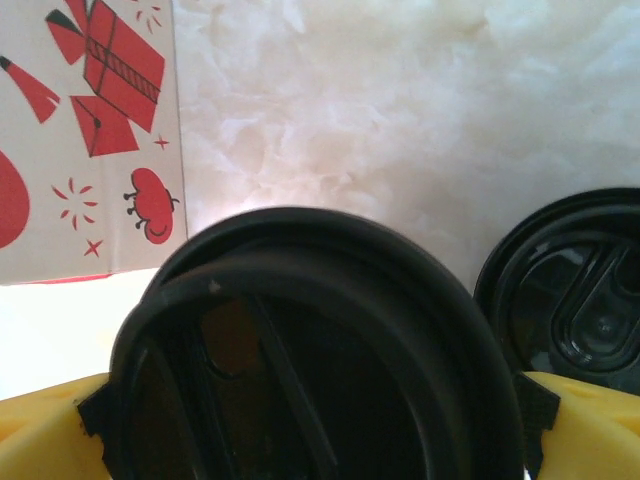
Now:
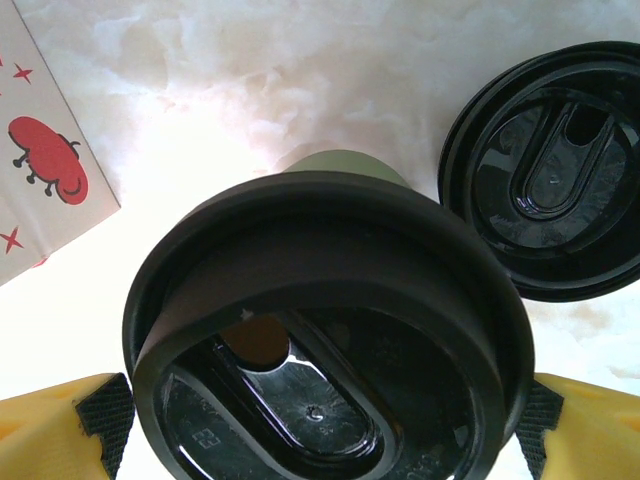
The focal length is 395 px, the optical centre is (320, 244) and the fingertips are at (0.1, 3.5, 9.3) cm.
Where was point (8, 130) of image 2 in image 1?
[131, 173]
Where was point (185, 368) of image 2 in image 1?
[160, 348]
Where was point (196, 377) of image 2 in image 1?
[166, 360]
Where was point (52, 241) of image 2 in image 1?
[122, 263]
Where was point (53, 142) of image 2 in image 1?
[159, 193]
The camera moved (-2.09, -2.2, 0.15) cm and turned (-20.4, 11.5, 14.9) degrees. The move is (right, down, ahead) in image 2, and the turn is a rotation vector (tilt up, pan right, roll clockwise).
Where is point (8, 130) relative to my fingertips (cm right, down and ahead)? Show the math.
Match in image 1: (131, 173)
Lens distortion: small
Without the rotation = (131, 173) rotated by (20.4, -11.5, -14.9) degrees = (-49, 71)
Shift in y = 71 − 130 = -59 px
Pixels from centre = 71 − 244 = -173 px
Depth = (focal length × move down − pixels from centre × move ahead) ÷ shift = (395 × (-2.2) − (-173) × 0.15) ÷ (-59) = (-869 − (-25.95)) ÷ (-59) = -843.05 ÷ (-59) = 14.3 cm
Right of the camera ≈ -11.5 cm
Down from the camera ≈ -4.2 cm
Offset = (right, down, depth) − fingertips = (-11.5, -4.2, 14.3) − (0.1, 3.5, 9.3) = (-11.6, -7.7, 5.0) cm
Would the fingertips close on that exact spot? no
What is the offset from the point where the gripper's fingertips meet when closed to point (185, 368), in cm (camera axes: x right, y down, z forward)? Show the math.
Match in image 1: (160, 348)
Lens distortion: small
Without the rotation = (160, 348) rotated by (20.4, -11.5, -14.9) degrees = (86, 259)
Shift in y = 259 − 368 = -109 px
Pixels from centre = 259 − 244 = 15 px
Depth = (focal length × move down − pixels from centre × move ahead) ÷ shift = (395 × (-2.2) − 15 × 0.15) ÷ (-109) = (-869 − 2.25) ÷ (-109) = -871.25 ÷ (-109) = 8.0 cm
Right of the camera = (x − centre x) × depth ÷ focal length = (185 − 320) × 8.0 ÷ 395 = -2.7 cm
Down from the camera = (y − centre y) × depth ÷ focal length = (368 − 244) × 8.0 ÷ 395 = 2.5 cm
Offset = (right, down, depth) − fingertips = (-2.7, 2.5, 8.0) − (0.1, 3.5, 9.3) = (-2.8, -1.0, -1.3) cm
Would the fingertips close on that exact spot? maybe
